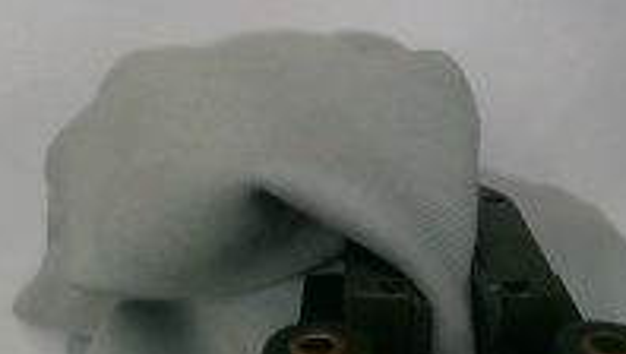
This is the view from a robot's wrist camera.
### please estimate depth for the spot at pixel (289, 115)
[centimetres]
10.0 centimetres

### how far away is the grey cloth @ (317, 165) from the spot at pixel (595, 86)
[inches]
11.1 inches

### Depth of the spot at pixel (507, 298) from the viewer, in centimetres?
7.8 centimetres

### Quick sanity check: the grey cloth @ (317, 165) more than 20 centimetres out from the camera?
No

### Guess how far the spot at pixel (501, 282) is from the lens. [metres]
0.081 metres

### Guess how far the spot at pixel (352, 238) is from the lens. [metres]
0.091 metres

